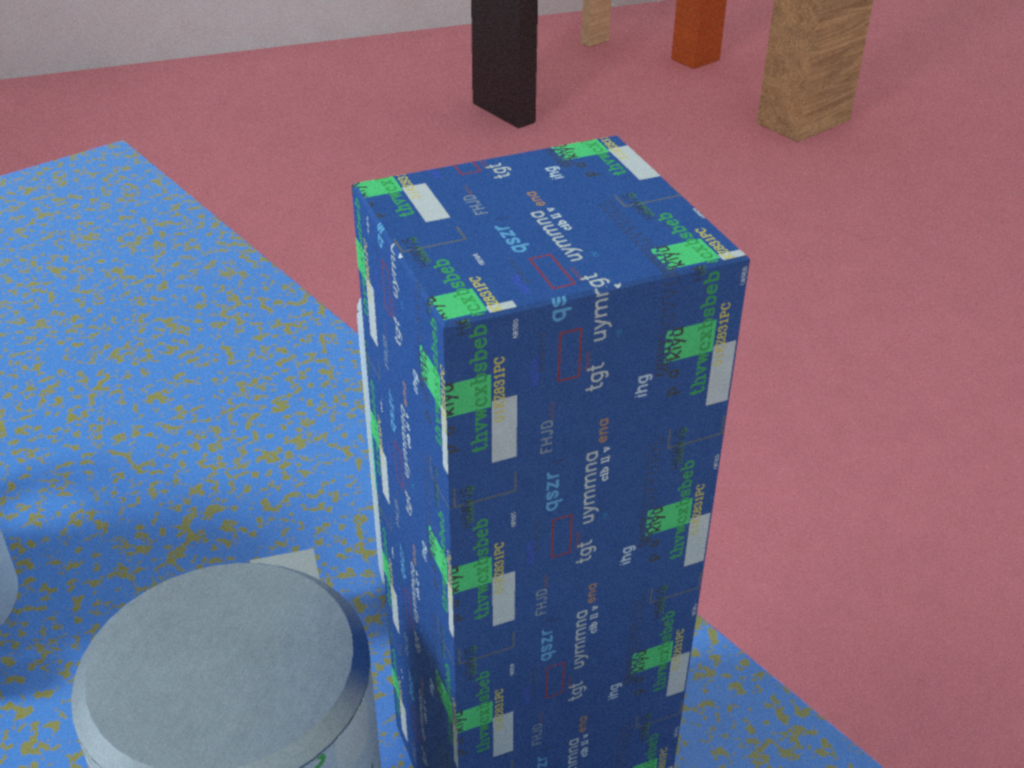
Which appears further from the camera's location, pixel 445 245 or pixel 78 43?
pixel 78 43

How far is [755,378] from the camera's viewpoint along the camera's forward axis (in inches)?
79.08

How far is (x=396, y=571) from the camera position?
348 mm

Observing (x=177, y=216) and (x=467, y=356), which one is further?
(x=177, y=216)

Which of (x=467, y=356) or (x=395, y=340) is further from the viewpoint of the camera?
(x=395, y=340)

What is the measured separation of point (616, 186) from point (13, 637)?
301mm

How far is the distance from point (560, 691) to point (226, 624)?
92mm

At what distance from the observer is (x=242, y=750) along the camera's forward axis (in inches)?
10.99

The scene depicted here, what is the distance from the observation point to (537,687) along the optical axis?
1.059ft

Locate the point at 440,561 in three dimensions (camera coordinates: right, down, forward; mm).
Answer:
(-17, 43, 291)

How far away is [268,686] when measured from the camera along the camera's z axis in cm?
29.4

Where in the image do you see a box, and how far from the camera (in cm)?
(544, 449), 27.1 cm

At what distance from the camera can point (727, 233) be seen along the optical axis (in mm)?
2387

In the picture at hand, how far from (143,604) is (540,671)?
0.106m

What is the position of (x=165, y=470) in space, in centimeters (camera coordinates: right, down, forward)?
(-15.1, 3.8, 52.1)

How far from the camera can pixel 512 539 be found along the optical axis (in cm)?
28.4

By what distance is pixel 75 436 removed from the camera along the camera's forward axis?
53.8cm

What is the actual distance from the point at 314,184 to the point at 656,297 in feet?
7.738
